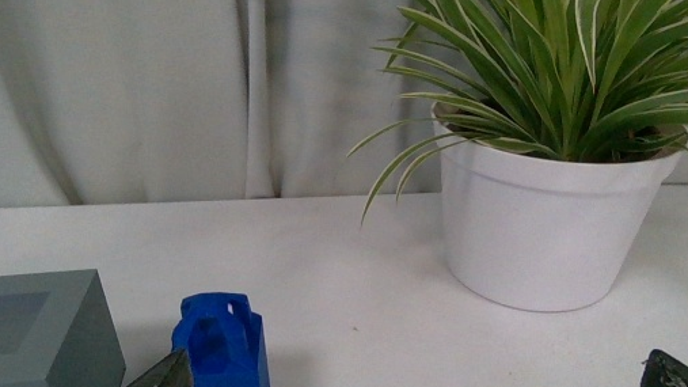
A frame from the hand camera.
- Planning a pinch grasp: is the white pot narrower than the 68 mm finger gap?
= no
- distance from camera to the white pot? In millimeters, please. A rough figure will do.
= 374
